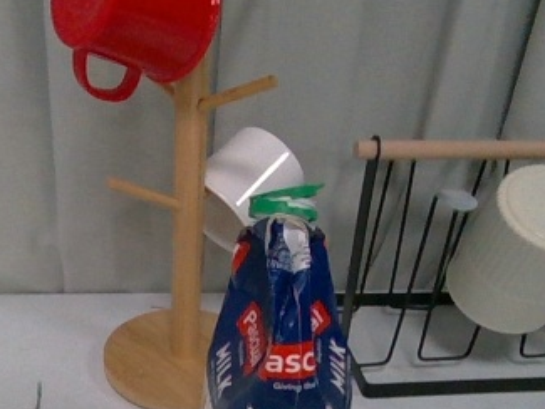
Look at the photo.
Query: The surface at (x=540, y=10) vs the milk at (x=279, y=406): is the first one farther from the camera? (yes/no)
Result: Yes
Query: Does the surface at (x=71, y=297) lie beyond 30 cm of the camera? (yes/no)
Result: Yes
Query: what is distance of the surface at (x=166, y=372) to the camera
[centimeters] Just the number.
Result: 48.9
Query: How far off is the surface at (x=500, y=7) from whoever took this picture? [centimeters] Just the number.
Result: 53.8
